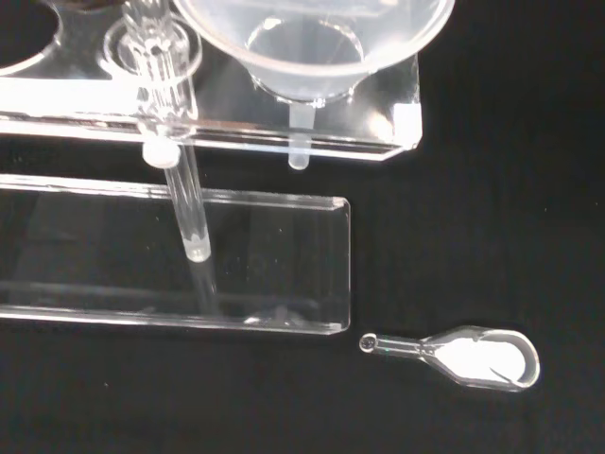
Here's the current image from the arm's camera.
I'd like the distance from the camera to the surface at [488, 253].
Approximately 396 mm
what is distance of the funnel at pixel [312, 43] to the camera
Approximately 207 mm
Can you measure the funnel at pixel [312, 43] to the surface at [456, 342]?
Approximately 222 mm
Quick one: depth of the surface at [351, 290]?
Approximately 375 mm
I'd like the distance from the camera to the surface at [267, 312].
Approximately 364 mm
